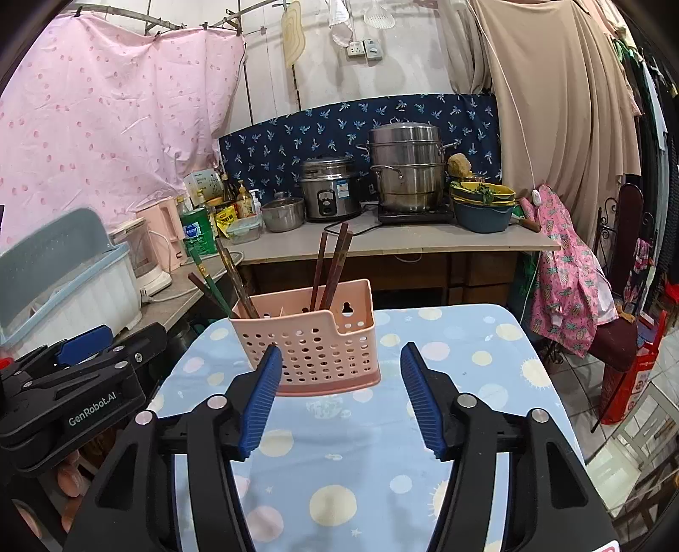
Q1. camera to the basket at (310, 344) distance pls
Tell me briefly.
A1. The camera depth at the basket at (310, 344) is 325 millimetres.

Q2. What's the 3D distance the basket at (310, 344) to point (365, 225)? Answer in a sentence.
A2. The distance separating the basket at (310, 344) and point (365, 225) is roughly 723 millimetres.

Q3. How far does point (186, 249) lie from the point of view of this shot? Tell me briefly.
A3. The distance from the camera to point (186, 249) is 852 millimetres.

Q4. From where this photo was taken, how far away is point (273, 444)? Tell me briefly.
A4. Measured from the camera, point (273, 444) is 293 millimetres away.

Q5. Need depth of point (559, 313) from the camera. Tell me briefly.
A5. Point (559, 313) is at a depth of 705 millimetres.

Q6. Guess how far point (365, 225) is from the lens. Tell me briefly.
A6. The photo places point (365, 225) at a depth of 970 millimetres.

